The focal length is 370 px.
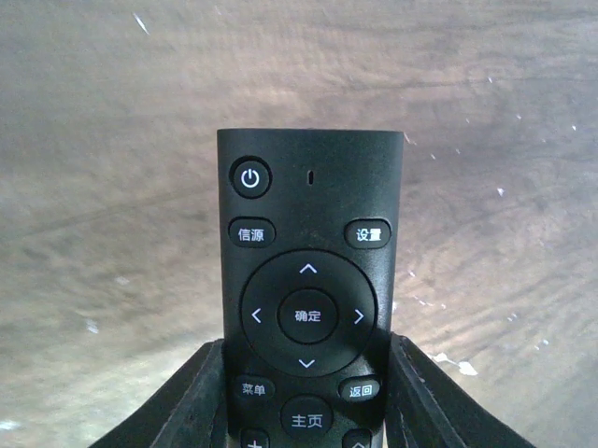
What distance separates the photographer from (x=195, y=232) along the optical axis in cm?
19.8

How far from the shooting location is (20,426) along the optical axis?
15.6 cm

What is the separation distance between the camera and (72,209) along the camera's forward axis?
169 mm

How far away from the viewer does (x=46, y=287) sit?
16.3 centimetres

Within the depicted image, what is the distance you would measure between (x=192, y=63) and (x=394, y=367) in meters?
0.19

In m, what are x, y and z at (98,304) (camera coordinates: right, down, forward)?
(-0.097, 0.037, 0.173)

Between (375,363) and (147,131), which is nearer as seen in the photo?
(375,363)

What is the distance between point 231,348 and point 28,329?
130 mm

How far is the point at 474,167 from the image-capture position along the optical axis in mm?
325

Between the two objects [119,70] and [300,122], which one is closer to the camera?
[119,70]

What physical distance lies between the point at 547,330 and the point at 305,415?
0.39 metres

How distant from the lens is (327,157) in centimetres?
7.4

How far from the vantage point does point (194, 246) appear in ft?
0.65

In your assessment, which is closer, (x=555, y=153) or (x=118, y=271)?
(x=118, y=271)

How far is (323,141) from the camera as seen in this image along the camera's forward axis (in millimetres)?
73

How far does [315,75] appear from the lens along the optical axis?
0.24 m

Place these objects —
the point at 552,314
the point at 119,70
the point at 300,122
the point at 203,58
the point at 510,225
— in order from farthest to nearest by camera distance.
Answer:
the point at 552,314
the point at 510,225
the point at 300,122
the point at 203,58
the point at 119,70

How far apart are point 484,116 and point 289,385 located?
33.6 centimetres

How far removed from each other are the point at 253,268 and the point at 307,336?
0.062 ft

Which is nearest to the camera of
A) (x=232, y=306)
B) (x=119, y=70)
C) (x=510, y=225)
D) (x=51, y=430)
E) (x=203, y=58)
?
(x=232, y=306)

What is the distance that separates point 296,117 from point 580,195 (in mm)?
384

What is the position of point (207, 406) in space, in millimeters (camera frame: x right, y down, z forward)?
(-19, 37, 74)

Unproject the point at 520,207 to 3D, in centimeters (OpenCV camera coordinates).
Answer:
(21.6, -1.9, 36.0)
